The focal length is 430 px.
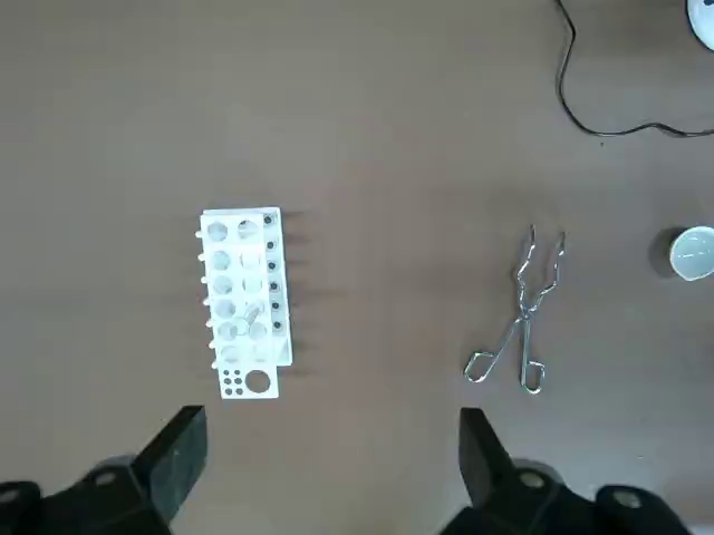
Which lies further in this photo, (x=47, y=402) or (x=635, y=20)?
(x=47, y=402)

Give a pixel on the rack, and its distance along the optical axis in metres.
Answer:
(247, 301), 0.496 metres

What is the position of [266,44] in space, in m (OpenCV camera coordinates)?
(-0.112, -0.277, 0.518)

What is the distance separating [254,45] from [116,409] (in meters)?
0.550

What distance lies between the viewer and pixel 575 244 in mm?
560

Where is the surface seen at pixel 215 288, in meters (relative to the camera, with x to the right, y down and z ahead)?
(-0.163, 0.017, 0.493)

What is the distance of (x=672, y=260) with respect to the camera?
1.764ft

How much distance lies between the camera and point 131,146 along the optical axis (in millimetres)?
552

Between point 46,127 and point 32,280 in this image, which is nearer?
point 46,127

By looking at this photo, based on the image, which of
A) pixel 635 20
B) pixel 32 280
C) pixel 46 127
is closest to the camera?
pixel 635 20

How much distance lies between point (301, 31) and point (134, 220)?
323 mm

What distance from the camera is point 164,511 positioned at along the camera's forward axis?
4.52 inches

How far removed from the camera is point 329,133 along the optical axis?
1.770ft

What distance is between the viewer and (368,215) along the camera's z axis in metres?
0.562

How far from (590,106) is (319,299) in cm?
41.6

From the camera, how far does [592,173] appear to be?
21.20 inches

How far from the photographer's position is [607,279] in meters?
0.569

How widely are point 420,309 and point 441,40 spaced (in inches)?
13.18
